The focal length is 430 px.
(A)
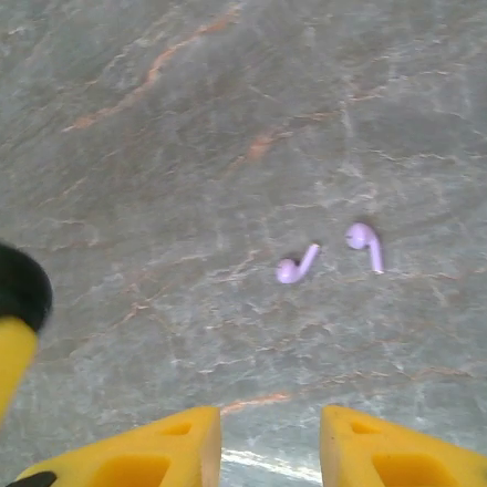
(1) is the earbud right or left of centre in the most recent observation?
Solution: right
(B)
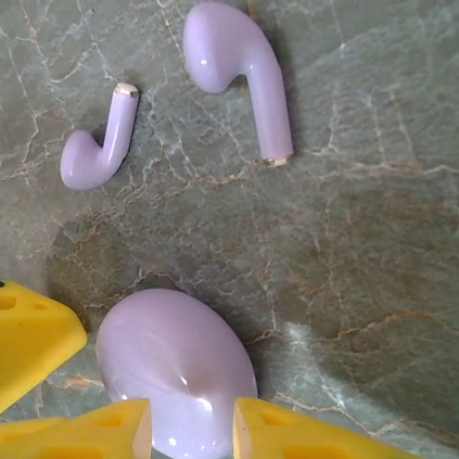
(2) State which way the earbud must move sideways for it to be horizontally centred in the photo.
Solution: right
